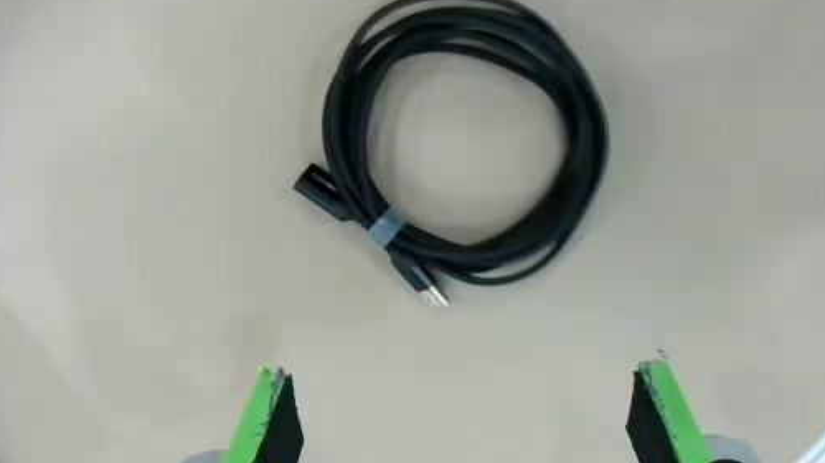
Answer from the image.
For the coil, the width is 14.0 cm.
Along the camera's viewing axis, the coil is 29.4 cm out.
